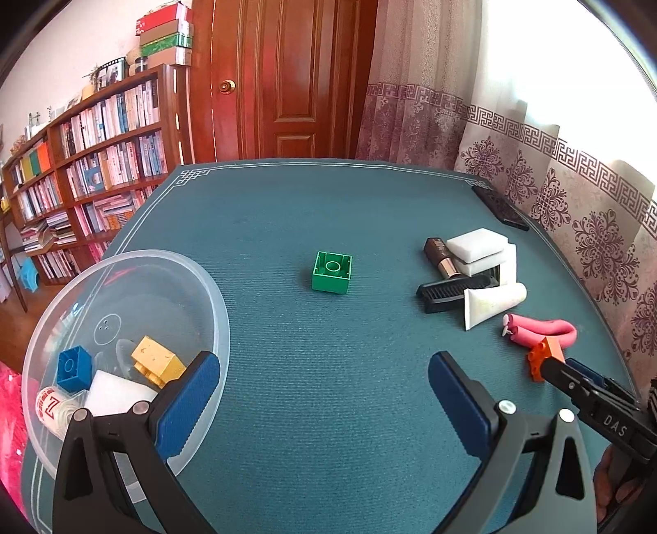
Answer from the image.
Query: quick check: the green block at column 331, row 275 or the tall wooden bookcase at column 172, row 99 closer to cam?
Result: The green block
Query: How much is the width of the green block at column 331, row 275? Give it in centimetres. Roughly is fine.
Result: Approx. 3 centimetres
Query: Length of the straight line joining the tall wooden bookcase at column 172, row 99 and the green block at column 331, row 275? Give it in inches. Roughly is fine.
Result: Approx. 42 inches
